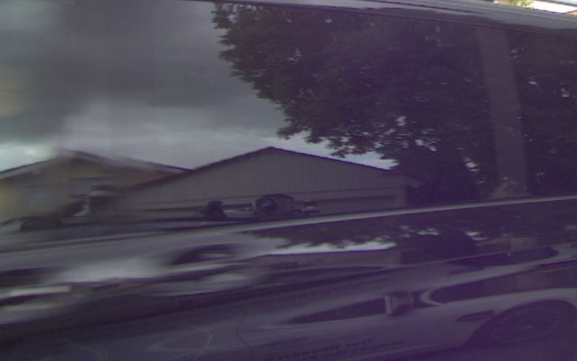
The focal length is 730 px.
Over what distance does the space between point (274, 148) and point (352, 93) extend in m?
0.30

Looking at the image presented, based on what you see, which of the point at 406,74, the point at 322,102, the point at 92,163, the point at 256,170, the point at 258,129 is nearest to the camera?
the point at 92,163

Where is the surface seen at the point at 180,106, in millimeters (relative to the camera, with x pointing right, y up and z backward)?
(-278, 190, -1978)

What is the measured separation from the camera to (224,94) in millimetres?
3084

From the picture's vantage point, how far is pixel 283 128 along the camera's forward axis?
232cm

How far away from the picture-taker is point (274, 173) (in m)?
2.20

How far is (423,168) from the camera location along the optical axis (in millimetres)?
2211

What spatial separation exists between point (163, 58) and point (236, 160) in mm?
483

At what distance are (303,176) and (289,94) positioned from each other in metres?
0.34

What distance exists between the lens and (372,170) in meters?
2.06

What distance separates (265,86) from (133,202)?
1.28 meters

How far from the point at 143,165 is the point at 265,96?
2.06 ft

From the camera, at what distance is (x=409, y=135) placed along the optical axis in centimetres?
212

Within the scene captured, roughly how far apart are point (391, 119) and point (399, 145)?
0.24 ft

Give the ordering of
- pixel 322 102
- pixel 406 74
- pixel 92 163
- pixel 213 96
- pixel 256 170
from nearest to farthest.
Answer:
pixel 92 163, pixel 406 74, pixel 256 170, pixel 322 102, pixel 213 96

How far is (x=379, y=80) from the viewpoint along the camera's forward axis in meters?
2.12

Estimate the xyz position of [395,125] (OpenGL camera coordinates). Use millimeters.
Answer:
(306, 151, -2068)

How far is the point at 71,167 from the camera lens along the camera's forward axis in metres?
1.86

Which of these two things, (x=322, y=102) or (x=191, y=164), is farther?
(x=322, y=102)

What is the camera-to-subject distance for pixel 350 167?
6.71 ft

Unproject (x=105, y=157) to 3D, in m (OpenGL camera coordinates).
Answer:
(-0.44, 0.06, -1.90)

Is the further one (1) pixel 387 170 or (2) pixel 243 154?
(2) pixel 243 154
